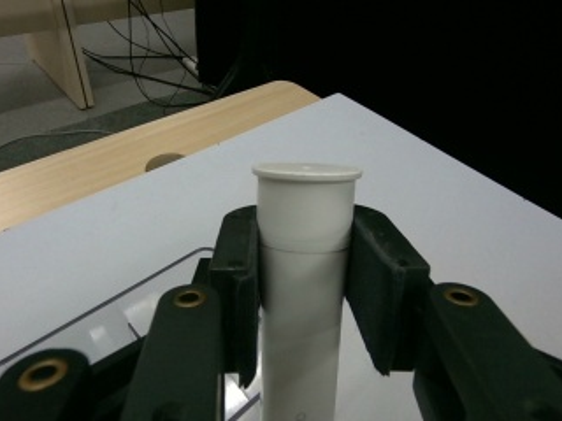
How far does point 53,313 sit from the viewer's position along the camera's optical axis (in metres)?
0.239

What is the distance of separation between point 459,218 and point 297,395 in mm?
318

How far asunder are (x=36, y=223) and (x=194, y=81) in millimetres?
1560

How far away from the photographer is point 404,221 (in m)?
0.342

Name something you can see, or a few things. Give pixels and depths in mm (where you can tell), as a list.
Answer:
- clear box (116, 304)
- white tube (302, 264): 75 mm

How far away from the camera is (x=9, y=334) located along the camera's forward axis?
0.226 m

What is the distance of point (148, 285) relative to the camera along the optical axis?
0.264 metres

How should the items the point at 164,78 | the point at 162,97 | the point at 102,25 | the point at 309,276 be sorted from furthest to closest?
the point at 102,25 → the point at 164,78 → the point at 162,97 → the point at 309,276

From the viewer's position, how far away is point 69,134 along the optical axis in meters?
1.381

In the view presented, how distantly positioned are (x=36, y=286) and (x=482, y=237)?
355 mm

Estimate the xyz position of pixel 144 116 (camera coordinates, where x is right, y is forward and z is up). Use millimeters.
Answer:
(-546, 1510, 377)

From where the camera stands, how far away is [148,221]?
0.997ft

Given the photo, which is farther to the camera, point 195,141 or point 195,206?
point 195,141

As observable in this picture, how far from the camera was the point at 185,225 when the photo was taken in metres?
0.307

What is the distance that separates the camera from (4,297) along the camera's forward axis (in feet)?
0.793

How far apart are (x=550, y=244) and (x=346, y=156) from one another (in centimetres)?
20.0

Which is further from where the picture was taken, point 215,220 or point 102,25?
point 102,25

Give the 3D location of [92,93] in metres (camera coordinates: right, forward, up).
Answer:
(-0.801, 1.587, 0.496)
